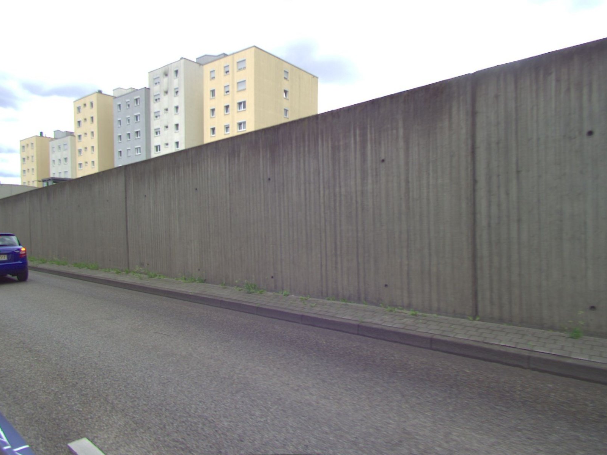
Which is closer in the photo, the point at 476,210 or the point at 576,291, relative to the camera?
the point at 576,291

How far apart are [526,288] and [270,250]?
4.48 meters

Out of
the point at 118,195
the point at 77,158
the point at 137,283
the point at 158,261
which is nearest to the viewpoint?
the point at 137,283

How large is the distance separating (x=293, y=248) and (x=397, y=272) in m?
2.17

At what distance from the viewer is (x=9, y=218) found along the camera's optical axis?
20.6 m

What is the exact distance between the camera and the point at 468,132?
5.20m

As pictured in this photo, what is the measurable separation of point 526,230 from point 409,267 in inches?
64.0

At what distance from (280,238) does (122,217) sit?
684 centimetres

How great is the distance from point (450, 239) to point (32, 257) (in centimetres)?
1134

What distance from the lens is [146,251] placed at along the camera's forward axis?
1089 cm

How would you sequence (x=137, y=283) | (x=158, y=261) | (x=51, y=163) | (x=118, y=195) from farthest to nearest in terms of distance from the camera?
(x=51, y=163)
(x=118, y=195)
(x=158, y=261)
(x=137, y=283)

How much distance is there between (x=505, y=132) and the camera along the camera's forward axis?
494 cm

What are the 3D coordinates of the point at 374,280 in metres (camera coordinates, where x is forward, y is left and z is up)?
(6.19, -1.14, -0.83)

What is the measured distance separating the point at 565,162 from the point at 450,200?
1.36 meters

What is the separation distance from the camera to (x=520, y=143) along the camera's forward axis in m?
4.82

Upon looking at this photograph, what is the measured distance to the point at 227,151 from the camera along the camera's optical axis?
8.46m

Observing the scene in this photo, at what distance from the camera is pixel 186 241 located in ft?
31.4

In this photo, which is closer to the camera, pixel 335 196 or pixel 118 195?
pixel 335 196

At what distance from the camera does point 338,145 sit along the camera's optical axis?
6.57 metres

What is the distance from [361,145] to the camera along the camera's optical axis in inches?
246

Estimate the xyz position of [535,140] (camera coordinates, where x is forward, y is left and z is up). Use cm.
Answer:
(471, -282, 104)

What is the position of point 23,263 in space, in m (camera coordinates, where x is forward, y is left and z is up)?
(10.57, 8.02, -1.00)
